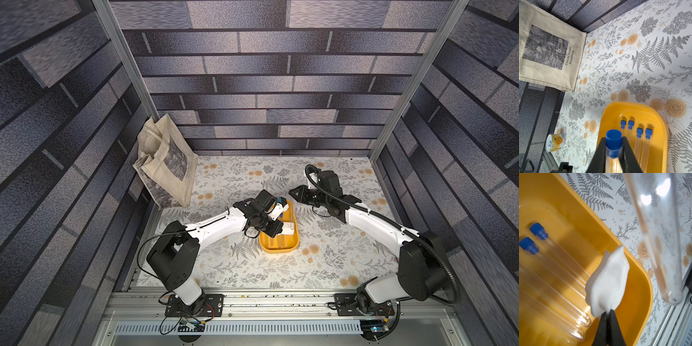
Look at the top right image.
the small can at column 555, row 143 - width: 9 cm
